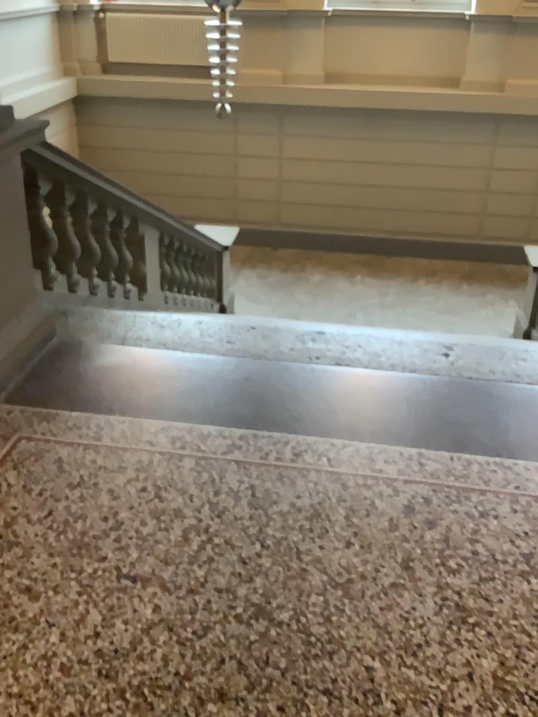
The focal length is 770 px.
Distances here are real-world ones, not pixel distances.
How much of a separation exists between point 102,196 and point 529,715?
3.20m

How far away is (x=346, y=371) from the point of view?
3.03 meters

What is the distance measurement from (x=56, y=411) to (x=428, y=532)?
1.36m

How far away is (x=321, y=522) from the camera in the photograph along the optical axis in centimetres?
225

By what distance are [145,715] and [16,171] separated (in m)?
1.98

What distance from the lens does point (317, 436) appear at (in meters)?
2.65

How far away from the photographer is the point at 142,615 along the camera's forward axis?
1916 mm

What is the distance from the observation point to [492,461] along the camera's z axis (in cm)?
255

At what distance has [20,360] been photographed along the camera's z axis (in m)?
2.95

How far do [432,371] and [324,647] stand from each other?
144 cm

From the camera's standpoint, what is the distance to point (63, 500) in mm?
2296

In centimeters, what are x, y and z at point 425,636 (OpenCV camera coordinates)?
(37, 67, 188)

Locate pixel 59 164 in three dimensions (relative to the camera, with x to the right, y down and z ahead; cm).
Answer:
(-101, -93, 364)

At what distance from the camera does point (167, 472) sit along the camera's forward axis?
8.03 ft

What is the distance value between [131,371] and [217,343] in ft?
1.36

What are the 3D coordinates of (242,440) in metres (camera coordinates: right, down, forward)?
(-0.09, 0.28, 2.62)

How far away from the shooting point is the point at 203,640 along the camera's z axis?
185 cm

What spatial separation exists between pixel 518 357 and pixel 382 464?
98 cm
